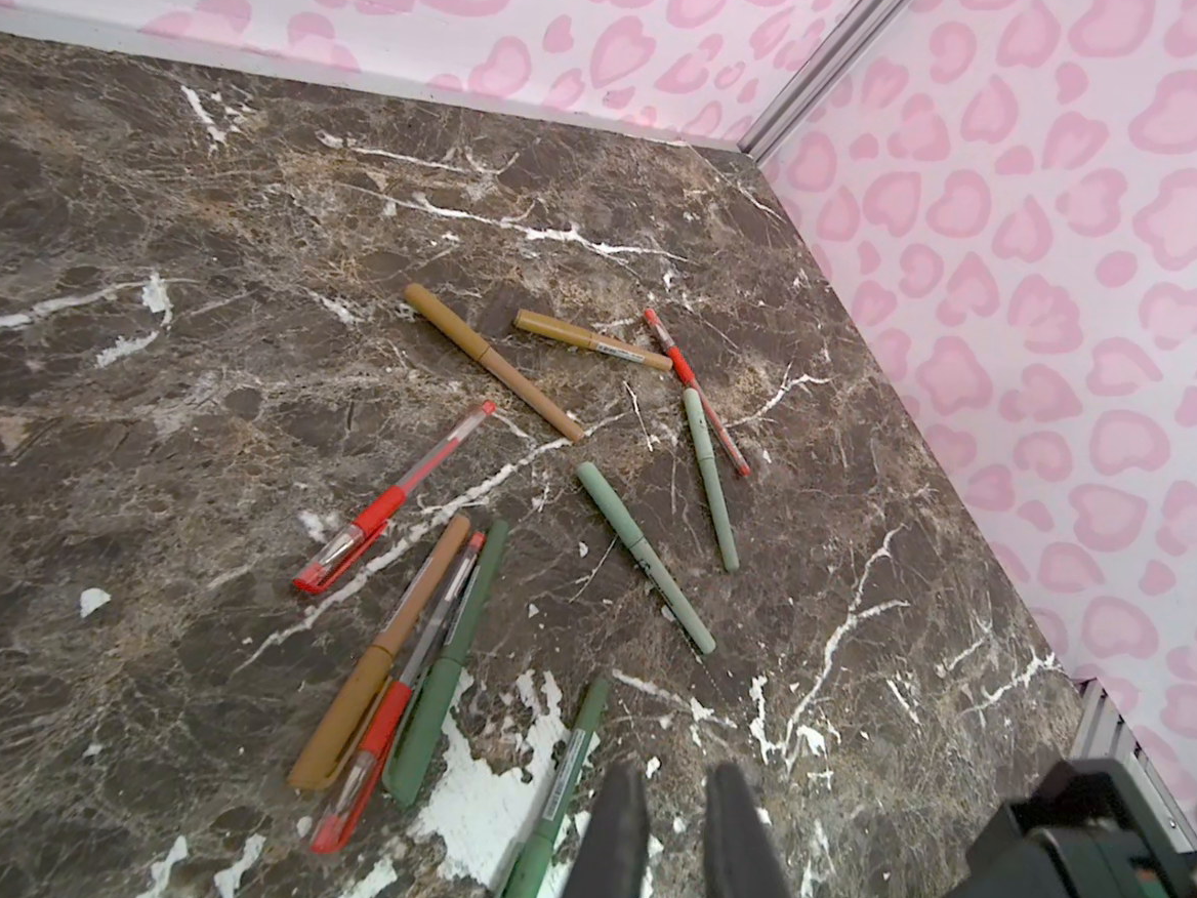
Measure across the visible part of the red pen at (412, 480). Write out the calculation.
Real size ≈ 14.5 cm
Opposite edges: (302, 591), (491, 401)
Apparent size = √((491 - 302)² + (591 - 401)²) = 268 px
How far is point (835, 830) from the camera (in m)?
0.44
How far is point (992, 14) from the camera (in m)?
0.74
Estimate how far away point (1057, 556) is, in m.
0.79
